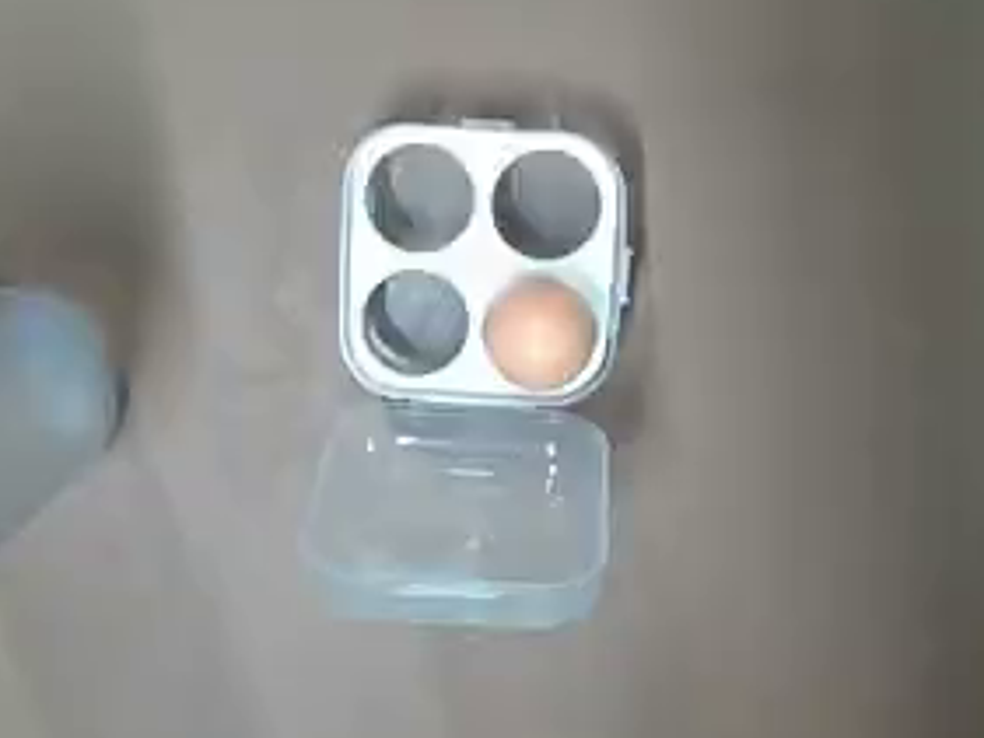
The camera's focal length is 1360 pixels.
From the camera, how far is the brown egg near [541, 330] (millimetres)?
496 millimetres
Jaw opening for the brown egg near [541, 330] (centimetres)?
4.1 centimetres
